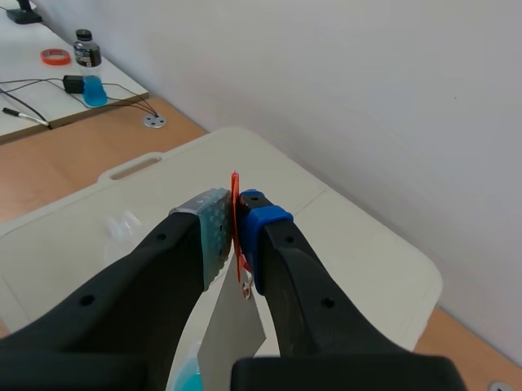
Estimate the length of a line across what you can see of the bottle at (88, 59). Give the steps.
Physical span ≈ 22.6 cm
Endpoints: (82, 29), (98, 106)
Apparent span = sqrt((98 - 82)^2 + (106 - 29)^2) = 79 px
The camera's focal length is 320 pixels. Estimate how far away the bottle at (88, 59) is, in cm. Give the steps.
Distance from the camera = focal length * physical span / apparent span = 320 * 22.6 / 79 = 91.5 cm
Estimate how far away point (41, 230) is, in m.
0.461
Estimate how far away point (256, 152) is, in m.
0.688
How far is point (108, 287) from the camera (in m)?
0.067
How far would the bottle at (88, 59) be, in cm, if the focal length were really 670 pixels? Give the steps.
Distance from the camera = focal length * physical span / apparent span = 670 * 22.6 / 79 = 191.7 cm
